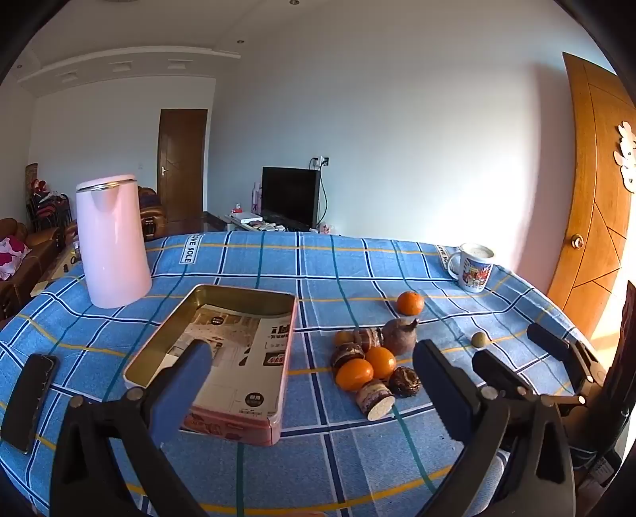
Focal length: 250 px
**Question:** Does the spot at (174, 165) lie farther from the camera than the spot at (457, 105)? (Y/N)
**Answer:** Y

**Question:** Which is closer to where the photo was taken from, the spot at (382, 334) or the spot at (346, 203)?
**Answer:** the spot at (382, 334)

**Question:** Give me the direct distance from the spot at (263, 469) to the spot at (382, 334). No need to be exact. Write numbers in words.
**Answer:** eight inches

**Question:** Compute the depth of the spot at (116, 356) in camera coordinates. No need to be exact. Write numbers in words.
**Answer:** nine inches

